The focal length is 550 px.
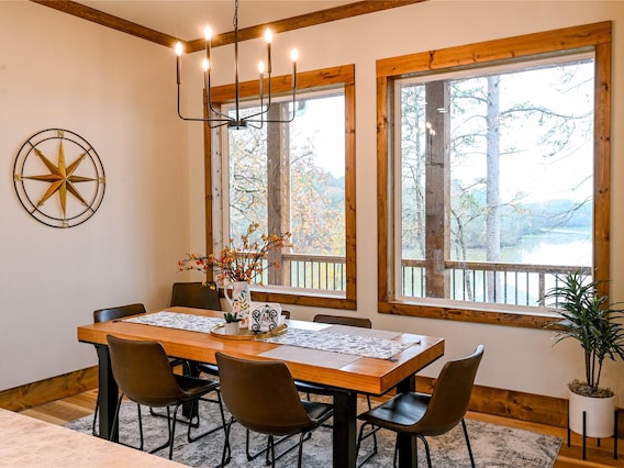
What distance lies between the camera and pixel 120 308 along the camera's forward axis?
3731 mm

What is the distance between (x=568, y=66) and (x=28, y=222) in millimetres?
3896

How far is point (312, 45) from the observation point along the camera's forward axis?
14.8 ft

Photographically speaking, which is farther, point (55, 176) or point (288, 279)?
point (288, 279)

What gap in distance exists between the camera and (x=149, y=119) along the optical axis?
4976mm

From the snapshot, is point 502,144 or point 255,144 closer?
point 502,144

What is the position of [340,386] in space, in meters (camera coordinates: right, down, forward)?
(0.12, 0.64, 2.32)

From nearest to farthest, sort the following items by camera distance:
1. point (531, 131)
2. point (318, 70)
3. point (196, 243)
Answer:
1. point (531, 131)
2. point (318, 70)
3. point (196, 243)

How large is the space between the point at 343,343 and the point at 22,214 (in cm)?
261

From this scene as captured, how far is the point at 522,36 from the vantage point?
3.63 meters

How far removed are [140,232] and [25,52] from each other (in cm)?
168

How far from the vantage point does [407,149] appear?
13.9 feet

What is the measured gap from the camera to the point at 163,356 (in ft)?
8.94

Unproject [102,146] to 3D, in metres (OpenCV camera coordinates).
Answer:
(-1.73, -0.72, 4.55)

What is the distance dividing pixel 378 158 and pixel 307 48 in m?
1.15

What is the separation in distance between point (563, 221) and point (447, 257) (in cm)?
84

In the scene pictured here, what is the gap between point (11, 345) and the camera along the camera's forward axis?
153 inches

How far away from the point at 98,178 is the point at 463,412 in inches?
134

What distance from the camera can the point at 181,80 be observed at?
5.29 metres

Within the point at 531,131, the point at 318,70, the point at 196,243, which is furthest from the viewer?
the point at 196,243

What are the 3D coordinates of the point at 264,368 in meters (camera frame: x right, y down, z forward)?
(-0.20, 0.56, 2.31)

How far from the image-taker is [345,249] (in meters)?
4.48
